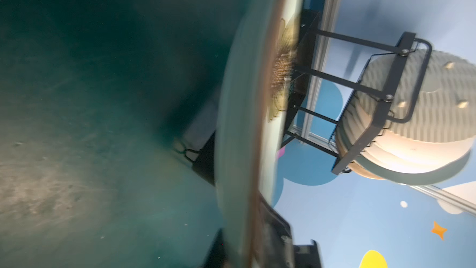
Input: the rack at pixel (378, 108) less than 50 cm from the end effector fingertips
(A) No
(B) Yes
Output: B
